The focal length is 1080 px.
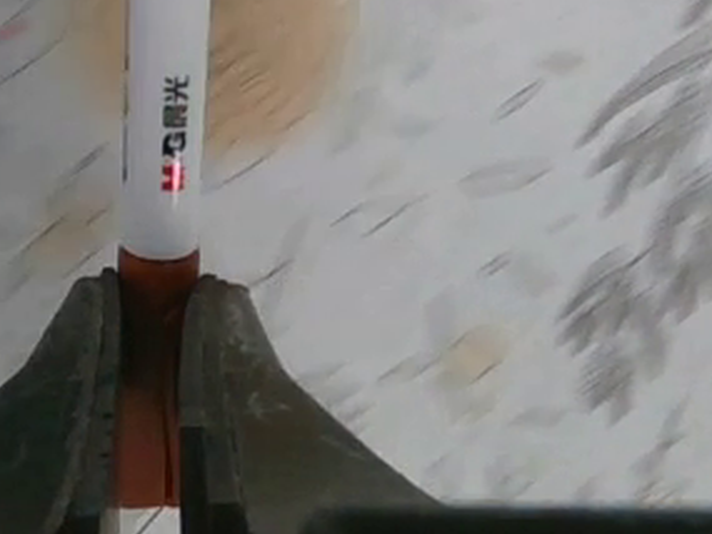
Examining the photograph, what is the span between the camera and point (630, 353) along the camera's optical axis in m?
0.208

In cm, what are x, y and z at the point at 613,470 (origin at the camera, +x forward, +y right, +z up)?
(21.7, 4.7, -3.8)

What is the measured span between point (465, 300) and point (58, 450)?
12.4 centimetres

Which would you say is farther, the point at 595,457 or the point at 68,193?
the point at 595,457

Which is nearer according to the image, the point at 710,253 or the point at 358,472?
the point at 358,472

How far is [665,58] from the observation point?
18.8cm

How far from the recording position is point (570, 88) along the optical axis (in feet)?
0.615

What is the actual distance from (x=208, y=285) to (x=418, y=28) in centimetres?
6.8

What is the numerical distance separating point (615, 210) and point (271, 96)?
0.210ft

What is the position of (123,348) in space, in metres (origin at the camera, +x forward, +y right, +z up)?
(0.109, -0.024, -0.008)

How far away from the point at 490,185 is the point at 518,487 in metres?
0.061

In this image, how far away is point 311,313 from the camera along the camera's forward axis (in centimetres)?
19.7

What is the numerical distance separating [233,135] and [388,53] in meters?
0.030

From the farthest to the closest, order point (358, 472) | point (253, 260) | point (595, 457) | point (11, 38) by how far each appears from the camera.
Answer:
point (595, 457)
point (253, 260)
point (11, 38)
point (358, 472)

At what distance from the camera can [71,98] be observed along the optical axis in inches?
6.94

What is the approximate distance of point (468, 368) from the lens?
205 millimetres

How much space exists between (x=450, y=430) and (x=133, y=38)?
0.116 metres

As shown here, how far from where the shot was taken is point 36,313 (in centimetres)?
19.0

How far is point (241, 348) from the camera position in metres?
0.111

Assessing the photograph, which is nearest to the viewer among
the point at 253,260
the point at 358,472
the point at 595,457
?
the point at 358,472

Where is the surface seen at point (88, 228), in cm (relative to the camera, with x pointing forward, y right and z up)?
(18.5, -4.7, 0.7)

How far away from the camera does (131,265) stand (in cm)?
13.0
